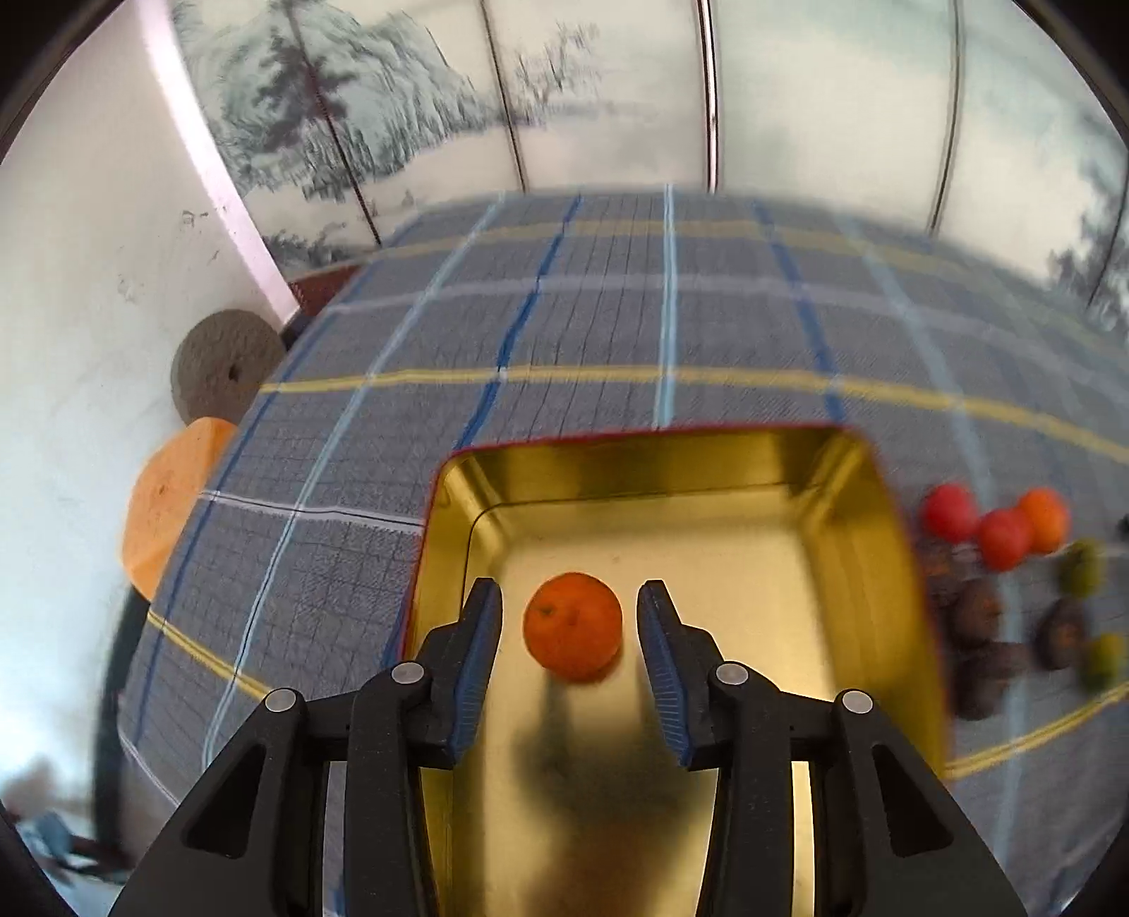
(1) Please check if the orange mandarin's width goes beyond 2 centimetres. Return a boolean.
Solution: True
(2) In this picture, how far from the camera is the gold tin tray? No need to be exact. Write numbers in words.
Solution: Fourteen centimetres.
